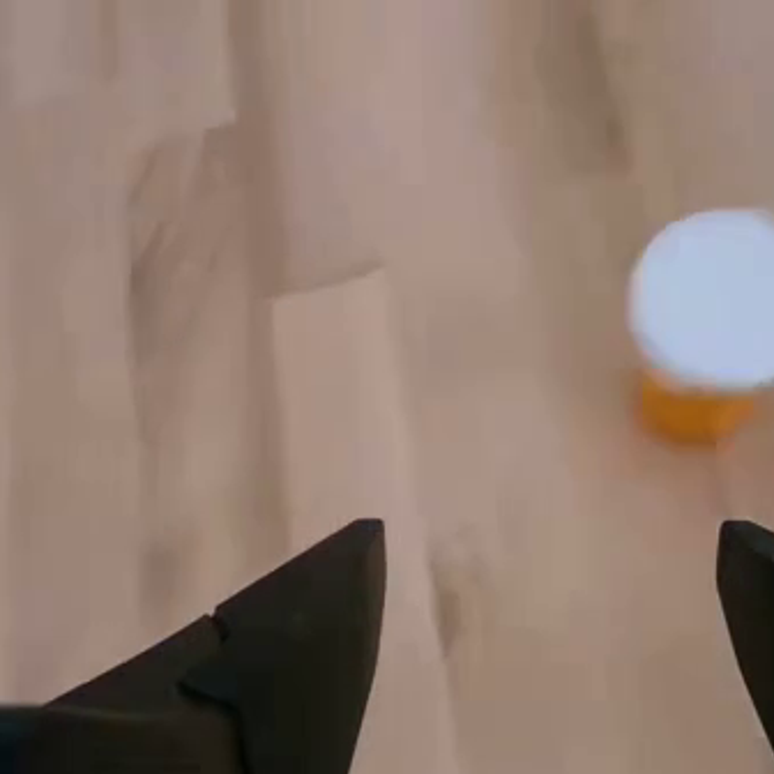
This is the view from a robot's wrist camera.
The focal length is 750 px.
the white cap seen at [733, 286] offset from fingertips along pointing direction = 8 cm
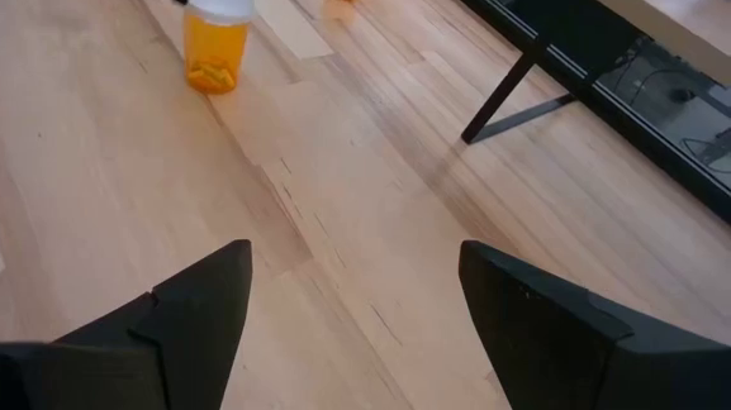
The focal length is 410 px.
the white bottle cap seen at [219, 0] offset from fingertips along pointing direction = 19 cm
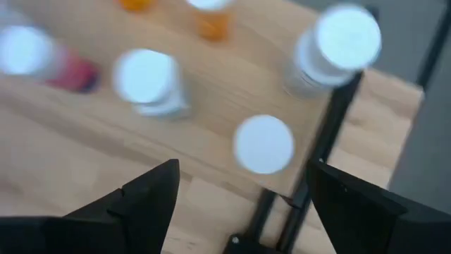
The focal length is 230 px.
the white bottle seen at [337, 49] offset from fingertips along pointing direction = 7 cm
